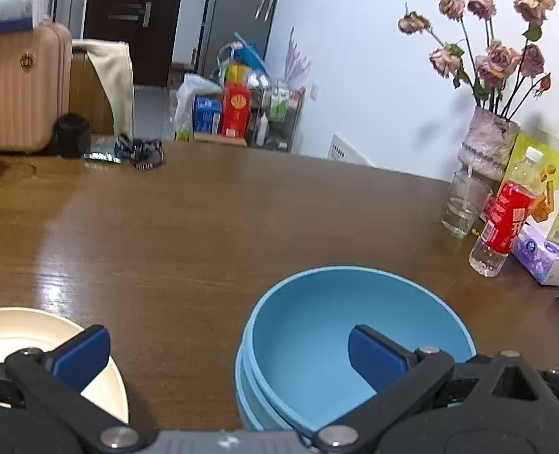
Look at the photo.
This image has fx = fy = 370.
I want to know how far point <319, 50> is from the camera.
2001 mm
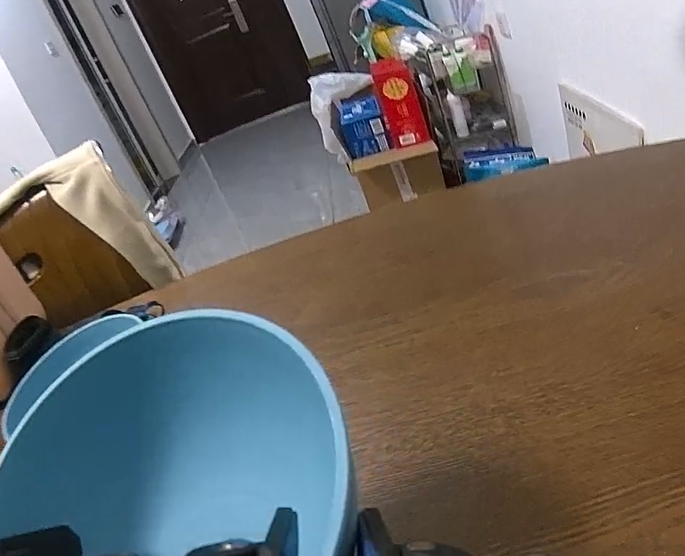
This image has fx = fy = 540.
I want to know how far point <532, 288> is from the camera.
412 mm
